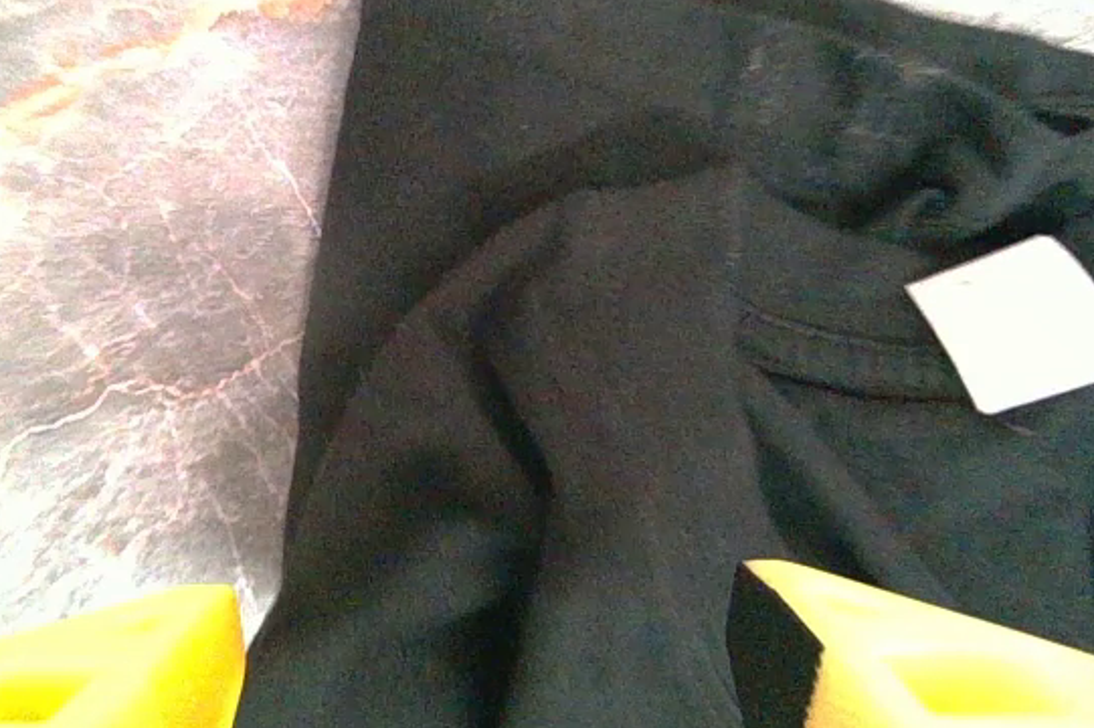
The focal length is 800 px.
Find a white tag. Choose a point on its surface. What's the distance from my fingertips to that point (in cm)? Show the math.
Where the fingertips would meet: at (483, 603), depth ≈ 9.4 cm
White tag: at (1020, 324), depth ≈ 14.1 cm
Forward = object depth − fingertip depth = 14.1 − 9.4 = 4.7 cm
Right of the fingertips ≈ 9.7 cm
Down from the fingertips ≈ -3.2 cm
Distance = √(forward² + right² + down²) = √(4.7² + 9.7² + (-3.2)²) = 11.2 cm
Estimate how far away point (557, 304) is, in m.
0.130
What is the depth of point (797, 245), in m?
0.148
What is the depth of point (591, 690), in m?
0.123
